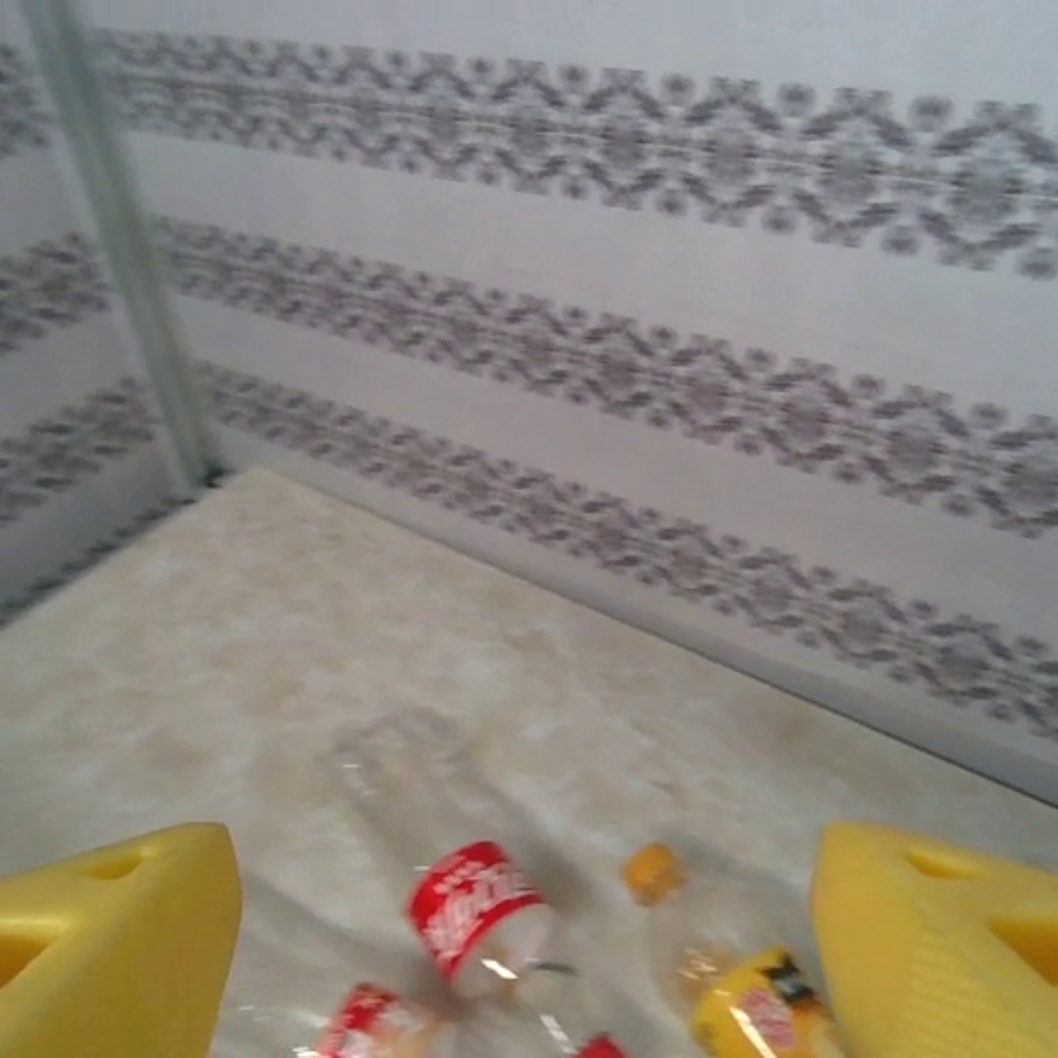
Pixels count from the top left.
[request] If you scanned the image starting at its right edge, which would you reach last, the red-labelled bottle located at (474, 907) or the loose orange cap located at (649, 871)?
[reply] the red-labelled bottle
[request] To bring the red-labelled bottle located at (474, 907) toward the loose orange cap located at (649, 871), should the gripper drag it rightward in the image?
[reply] yes
